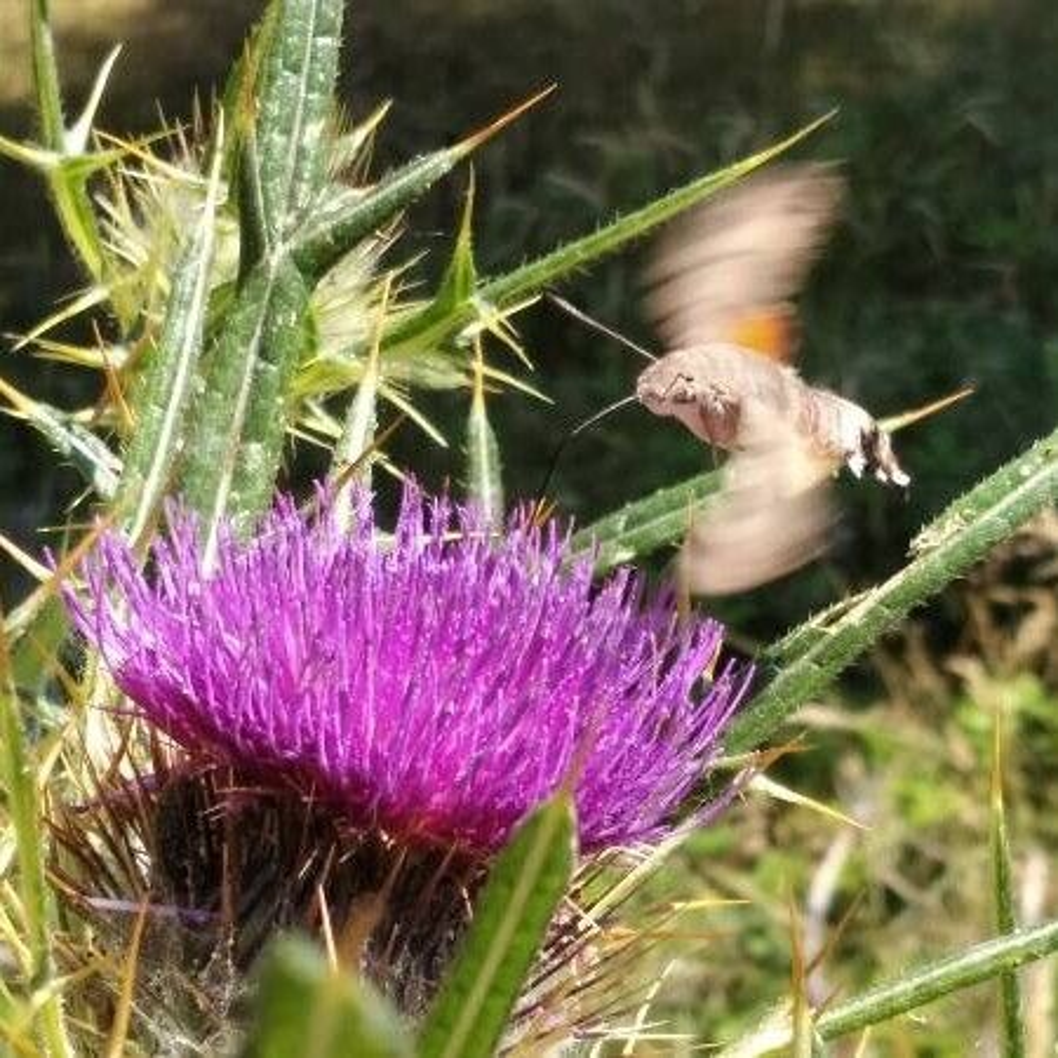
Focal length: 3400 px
In this image, the depth of the spiny thistle leaf at (577, 252) is roughly sixteen inches.
The z-distance from the camera to the purple floret at (419, 671) is fourteen inches.
Point (224, 603) sits fifteen inches from the camera.
Along the camera's viewing axis, point (311, 240) is sixteen inches out.
Point (290, 269) lies at roughly sixteen inches from the camera.
The segment joining the spiny thistle leaf at (577, 252) and the purple floret at (419, 671) has a length of two inches.
Measured from the camera, point (69, 621) is fourteen inches away.
